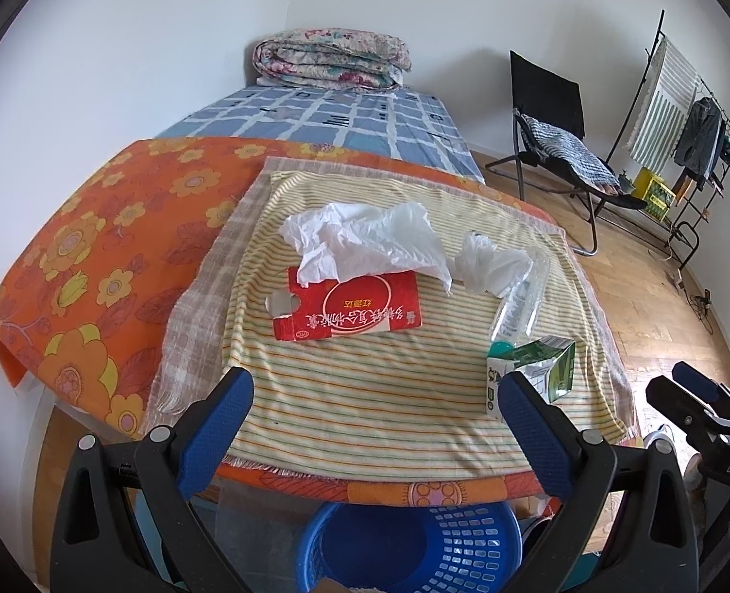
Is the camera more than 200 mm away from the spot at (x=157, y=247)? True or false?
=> True
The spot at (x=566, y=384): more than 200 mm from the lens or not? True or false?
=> True
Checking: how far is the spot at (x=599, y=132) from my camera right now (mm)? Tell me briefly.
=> Estimated at 1332 mm.
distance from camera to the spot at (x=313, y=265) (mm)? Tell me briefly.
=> Its depth is about 276 mm.
